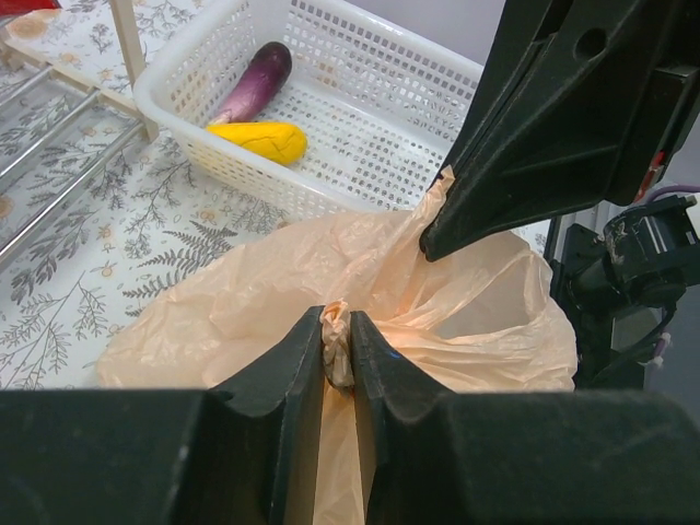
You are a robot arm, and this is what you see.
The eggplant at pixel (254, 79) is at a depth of 18.8 in.
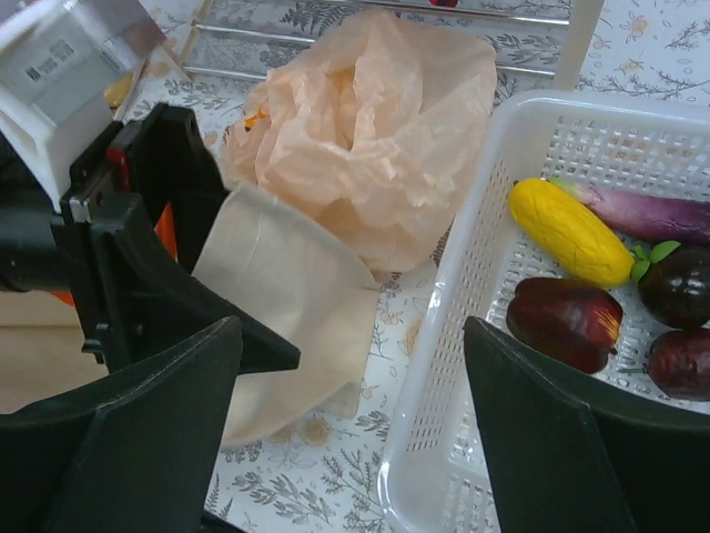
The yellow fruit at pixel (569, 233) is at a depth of 14.0 in.
